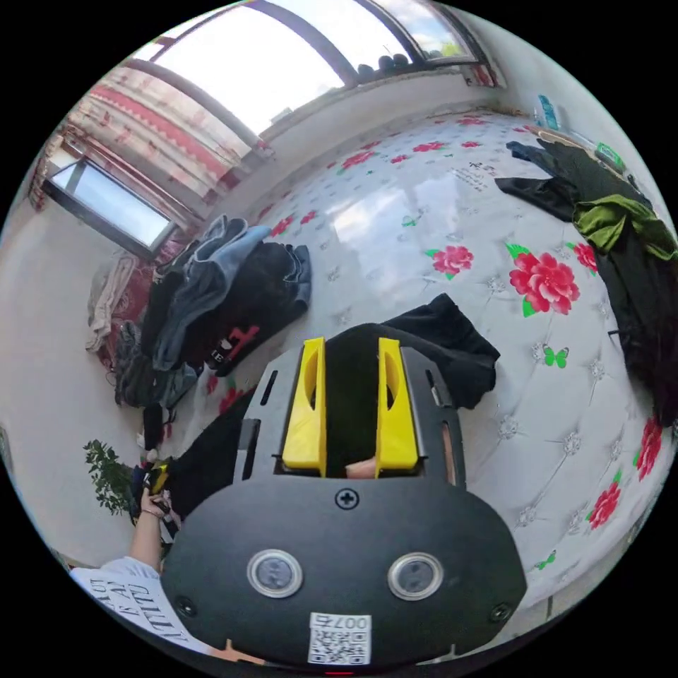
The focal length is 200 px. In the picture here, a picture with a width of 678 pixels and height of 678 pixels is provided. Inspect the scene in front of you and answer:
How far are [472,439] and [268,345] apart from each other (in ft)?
1.685

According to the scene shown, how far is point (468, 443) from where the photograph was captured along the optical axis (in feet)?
0.758

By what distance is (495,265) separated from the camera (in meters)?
0.299

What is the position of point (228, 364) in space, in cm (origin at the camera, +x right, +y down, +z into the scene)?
(-33.2, 6.3, 55.3)

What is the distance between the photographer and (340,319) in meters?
0.440

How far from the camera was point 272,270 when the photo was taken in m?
0.486

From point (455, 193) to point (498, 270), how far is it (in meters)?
0.314

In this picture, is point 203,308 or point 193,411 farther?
point 193,411

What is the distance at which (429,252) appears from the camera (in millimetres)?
387

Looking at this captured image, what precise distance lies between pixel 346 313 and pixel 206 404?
0.600m

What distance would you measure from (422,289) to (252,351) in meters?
0.485

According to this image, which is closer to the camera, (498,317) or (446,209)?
(498,317)

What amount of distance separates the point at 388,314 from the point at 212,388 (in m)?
0.643

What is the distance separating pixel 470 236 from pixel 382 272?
22.7 cm

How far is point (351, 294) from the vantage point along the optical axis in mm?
452

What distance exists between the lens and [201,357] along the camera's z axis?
49.3 cm

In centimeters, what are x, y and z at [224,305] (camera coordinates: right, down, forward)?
(-25.1, -8.4, 39.5)

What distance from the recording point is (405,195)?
19.79 inches

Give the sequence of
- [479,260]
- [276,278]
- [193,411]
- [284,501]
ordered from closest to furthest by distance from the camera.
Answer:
[284,501] < [479,260] < [276,278] < [193,411]

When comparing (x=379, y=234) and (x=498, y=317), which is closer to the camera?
(x=498, y=317)

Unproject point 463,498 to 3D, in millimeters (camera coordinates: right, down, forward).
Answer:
(37, 44, 39)

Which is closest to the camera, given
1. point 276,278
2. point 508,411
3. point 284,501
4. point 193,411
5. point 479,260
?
point 284,501

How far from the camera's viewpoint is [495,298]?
0.283m
